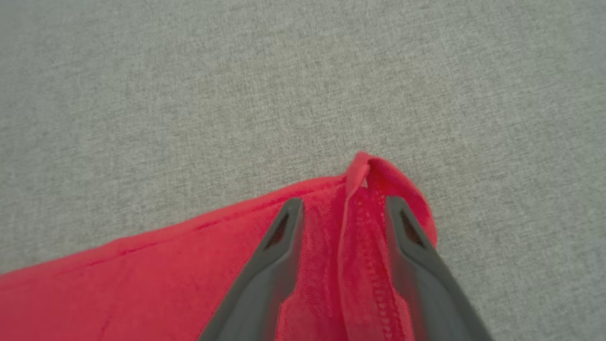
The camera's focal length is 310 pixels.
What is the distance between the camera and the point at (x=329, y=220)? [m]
approx. 0.125 metres

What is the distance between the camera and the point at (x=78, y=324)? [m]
approx. 0.122 metres

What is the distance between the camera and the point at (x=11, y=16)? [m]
approx. 0.196 metres

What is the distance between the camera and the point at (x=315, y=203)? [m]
approx. 0.128 metres

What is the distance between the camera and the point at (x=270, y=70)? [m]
approx. 0.151 metres

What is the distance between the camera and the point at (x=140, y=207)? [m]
approx. 0.135 metres

